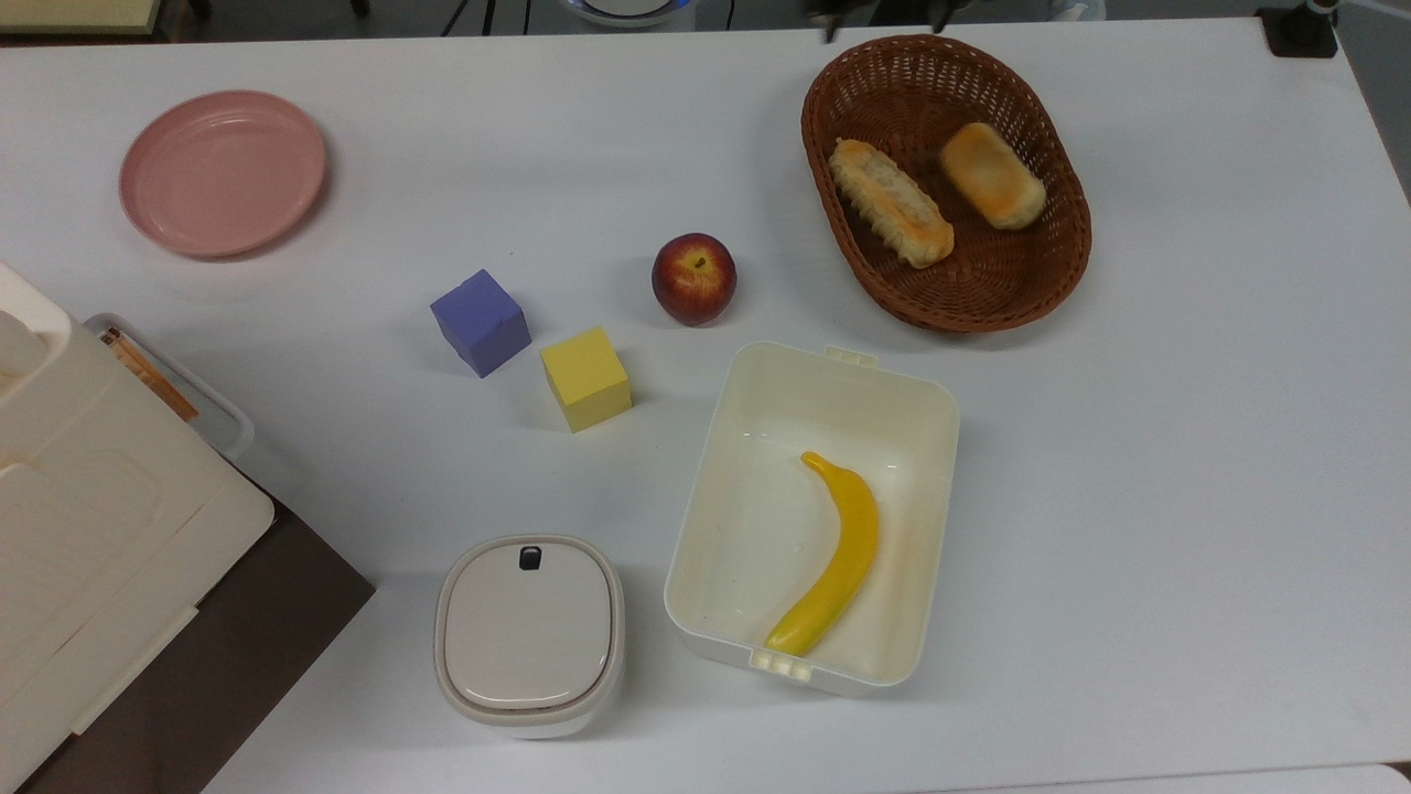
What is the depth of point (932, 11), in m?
0.726
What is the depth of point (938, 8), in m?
0.712
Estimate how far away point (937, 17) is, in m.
0.714
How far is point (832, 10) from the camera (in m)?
0.676
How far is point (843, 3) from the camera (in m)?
0.669
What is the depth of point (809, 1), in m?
0.662
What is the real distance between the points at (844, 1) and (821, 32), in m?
0.047
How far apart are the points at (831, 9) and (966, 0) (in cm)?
9.6
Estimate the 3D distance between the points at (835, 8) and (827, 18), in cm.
2.2
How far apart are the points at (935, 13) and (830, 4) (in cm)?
9.4
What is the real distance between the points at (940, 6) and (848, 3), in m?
0.080
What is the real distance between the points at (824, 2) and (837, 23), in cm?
2.6
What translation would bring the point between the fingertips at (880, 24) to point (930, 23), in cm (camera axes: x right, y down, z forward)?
3.8, -0.1, 0.1
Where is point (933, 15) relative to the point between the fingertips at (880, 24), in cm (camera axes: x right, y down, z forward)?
3.8, -0.5, -0.5
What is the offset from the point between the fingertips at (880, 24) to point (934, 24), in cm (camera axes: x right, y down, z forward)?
3.9, 0.2, -0.6
